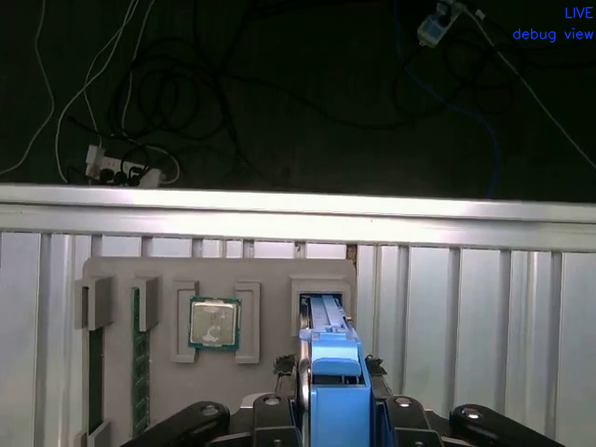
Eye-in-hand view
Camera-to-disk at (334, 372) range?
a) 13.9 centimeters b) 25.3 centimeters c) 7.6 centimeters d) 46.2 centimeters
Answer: a) 13.9 centimeters
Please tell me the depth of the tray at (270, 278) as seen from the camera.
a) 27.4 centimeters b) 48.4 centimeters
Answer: a) 27.4 centimeters
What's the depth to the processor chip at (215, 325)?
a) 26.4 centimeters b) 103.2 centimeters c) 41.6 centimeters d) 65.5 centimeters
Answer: a) 26.4 centimeters
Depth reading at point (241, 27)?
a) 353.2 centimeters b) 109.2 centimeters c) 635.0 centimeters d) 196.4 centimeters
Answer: b) 109.2 centimeters
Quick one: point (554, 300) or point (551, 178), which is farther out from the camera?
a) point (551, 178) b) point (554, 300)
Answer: a) point (551, 178)
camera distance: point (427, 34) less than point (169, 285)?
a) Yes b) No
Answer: b) No
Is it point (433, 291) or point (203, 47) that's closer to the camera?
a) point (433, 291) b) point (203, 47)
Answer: a) point (433, 291)
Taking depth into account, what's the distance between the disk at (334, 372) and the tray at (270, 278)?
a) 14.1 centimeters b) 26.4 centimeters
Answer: a) 14.1 centimeters
